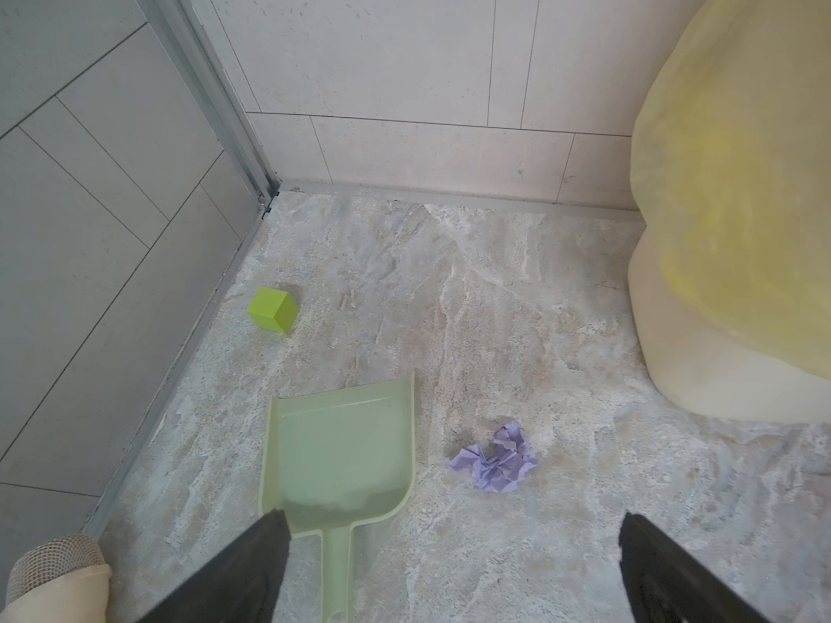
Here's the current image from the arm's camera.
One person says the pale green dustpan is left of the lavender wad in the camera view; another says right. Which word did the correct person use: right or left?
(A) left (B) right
A
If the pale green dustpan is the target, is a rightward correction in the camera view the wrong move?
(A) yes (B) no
A
